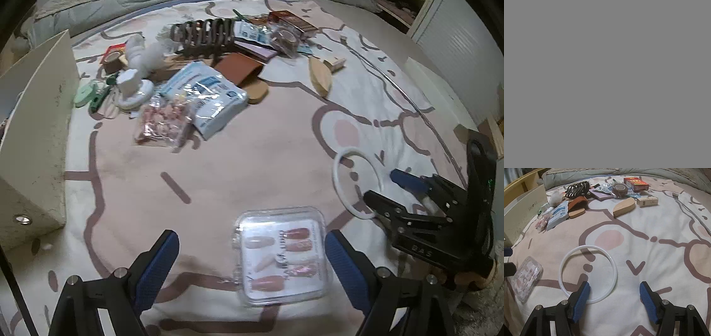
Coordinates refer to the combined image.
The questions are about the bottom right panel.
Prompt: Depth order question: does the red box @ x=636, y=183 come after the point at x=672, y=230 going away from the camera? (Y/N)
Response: Y

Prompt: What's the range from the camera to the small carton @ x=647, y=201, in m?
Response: 0.197 m

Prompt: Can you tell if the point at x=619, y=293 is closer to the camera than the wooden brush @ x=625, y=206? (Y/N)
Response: Y

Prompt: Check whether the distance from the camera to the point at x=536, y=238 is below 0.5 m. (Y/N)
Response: Y

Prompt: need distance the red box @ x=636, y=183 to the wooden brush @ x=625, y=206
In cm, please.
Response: 14.1 cm

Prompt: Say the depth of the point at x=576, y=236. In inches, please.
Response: 6.5 in

